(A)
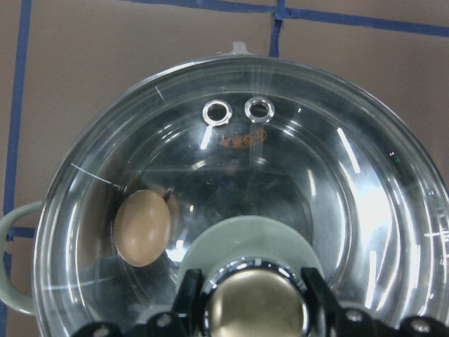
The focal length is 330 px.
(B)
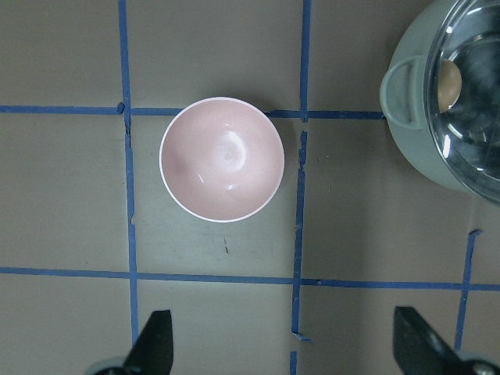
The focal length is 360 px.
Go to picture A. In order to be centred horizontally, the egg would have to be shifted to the right.
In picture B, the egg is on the right.
